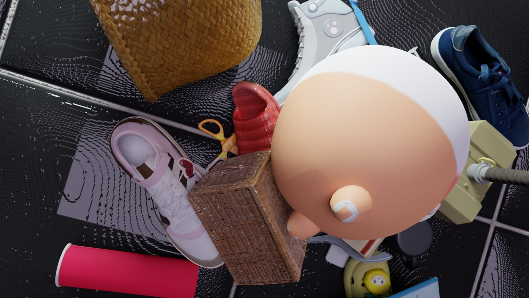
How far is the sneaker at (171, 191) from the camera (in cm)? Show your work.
Edge pixels: (124, 118), (223, 264)
Physical size across the line of sight ≈ 27.9 cm
Size in the image = √((223 - 124)² + (264 - 118)²) = 176 px
Focal length ≈ 380 px
Depth = focal length × physical size / size in the image = 380 × 27.9 / 176 = 60.2 cm
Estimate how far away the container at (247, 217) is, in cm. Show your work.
Edge pixels: (228, 159), (282, 283)
Physical size across the line of sight ≈ 21.6 cm
Size in the image = √((282 - 228)² + (283 - 159)²) = 135 px
Depth = focal length × physical size / size in the image = 380 × 21.6 / 135 = 60.8 cm
